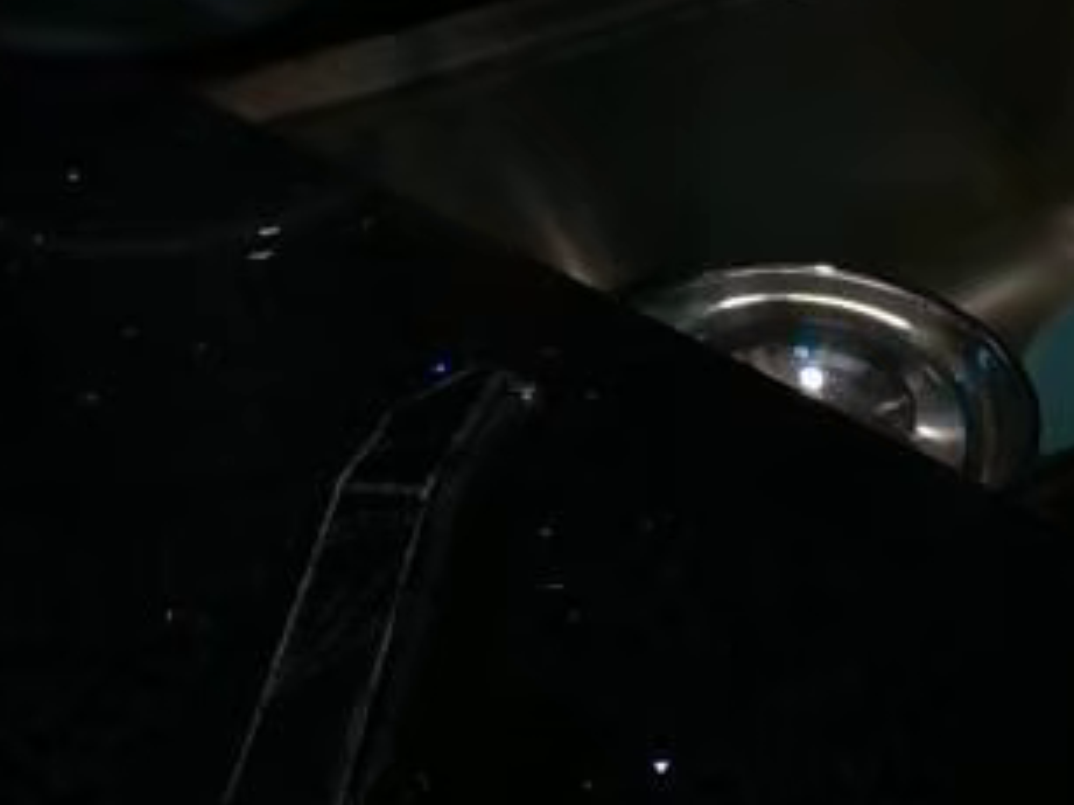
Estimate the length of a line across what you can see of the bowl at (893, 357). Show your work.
Real size ≈ 14.2 cm
Endpoints: (717, 269), (1039, 430)
Apparent size = √((1039 − 717)² + (430 − 269)²) = 360 px
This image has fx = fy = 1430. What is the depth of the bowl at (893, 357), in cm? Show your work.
Depth = focal length × real size / apparent size = 1430 × 14.2 / 360 = 56.4 cm
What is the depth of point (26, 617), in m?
0.188
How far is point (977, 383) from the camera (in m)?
0.542
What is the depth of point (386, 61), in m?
0.486
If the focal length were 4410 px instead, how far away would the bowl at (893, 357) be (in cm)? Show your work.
Depth = focal length × real size / apparent size = 4410 × 14.2 / 360 = 173.9 cm
